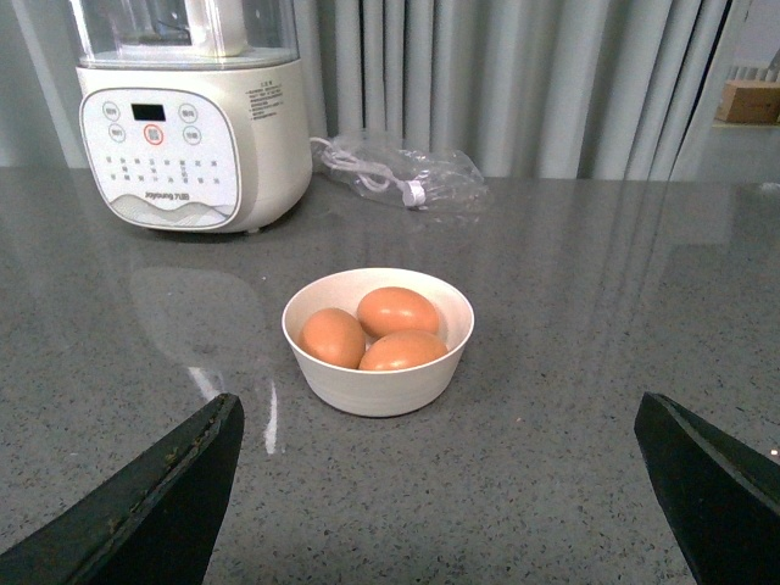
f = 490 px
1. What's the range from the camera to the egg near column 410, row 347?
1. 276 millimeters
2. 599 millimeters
1
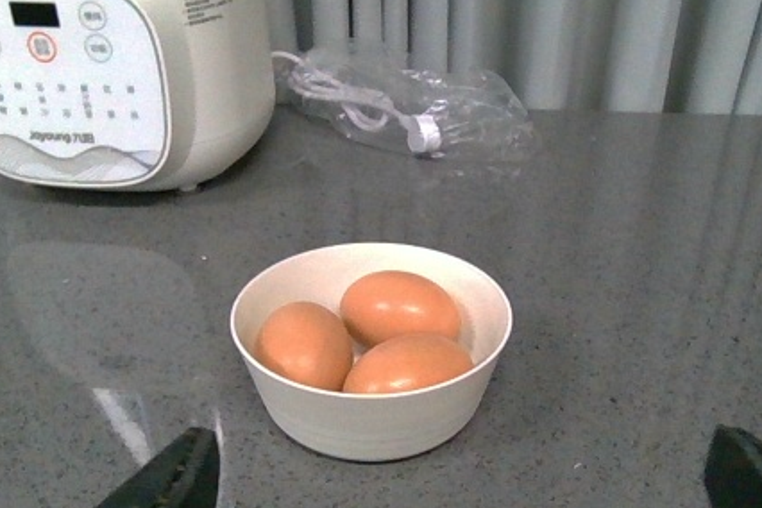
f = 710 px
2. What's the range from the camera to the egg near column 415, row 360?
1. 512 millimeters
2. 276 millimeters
2
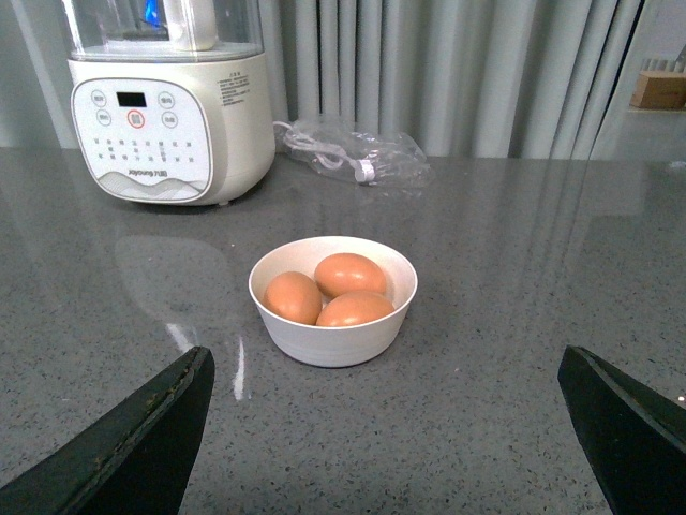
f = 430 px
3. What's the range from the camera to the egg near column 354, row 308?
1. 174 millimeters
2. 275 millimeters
2
